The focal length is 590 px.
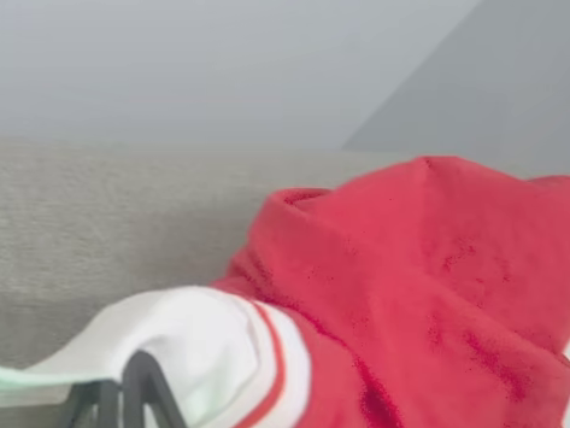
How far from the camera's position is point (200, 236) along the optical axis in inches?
12.44

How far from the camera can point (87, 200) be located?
28.6 centimetres

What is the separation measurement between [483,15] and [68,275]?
49.6 centimetres

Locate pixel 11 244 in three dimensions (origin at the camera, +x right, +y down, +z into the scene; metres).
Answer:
(-0.119, 0.012, 0.244)

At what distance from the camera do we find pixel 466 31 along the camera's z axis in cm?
62.4

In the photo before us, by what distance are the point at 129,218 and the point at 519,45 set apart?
1.677ft

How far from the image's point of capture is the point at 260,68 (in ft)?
1.793

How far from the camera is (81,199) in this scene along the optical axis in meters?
0.285

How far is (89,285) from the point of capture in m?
0.254

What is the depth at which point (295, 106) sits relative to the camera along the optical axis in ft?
2.001

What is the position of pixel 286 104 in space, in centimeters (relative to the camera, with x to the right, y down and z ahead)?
(-0.1, -10.5, 60.1)

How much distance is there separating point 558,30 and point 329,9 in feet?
0.897

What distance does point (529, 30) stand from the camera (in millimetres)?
660

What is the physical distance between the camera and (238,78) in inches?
21.54

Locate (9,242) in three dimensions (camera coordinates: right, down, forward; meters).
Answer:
(-0.119, 0.011, 0.243)
